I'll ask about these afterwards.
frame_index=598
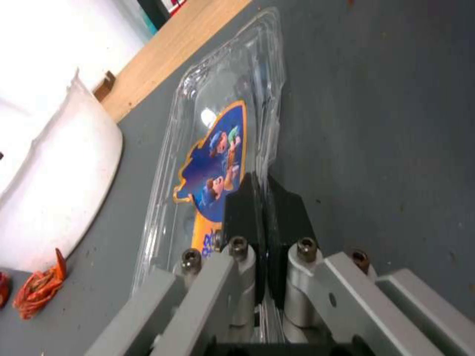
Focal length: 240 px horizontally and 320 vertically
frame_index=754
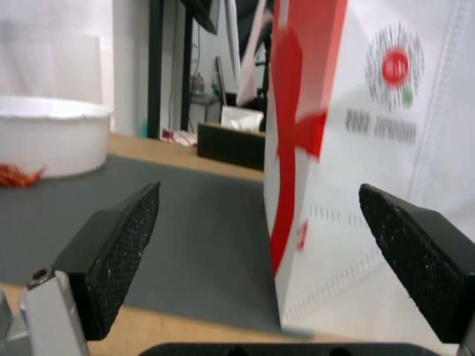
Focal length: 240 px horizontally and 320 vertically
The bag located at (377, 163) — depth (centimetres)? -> 17.1 centimetres
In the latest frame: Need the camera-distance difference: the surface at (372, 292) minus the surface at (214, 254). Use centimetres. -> -12.2 centimetres
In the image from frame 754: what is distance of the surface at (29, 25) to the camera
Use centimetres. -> 76.8 centimetres
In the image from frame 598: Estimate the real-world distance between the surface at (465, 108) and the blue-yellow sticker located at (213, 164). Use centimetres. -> 13.9 centimetres
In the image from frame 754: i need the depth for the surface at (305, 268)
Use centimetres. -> 19.0 centimetres
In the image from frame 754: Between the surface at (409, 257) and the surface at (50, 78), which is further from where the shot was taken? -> the surface at (50, 78)
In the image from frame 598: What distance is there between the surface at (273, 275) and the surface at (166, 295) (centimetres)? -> 4.5 centimetres
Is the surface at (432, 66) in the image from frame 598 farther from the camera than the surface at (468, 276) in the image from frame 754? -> yes
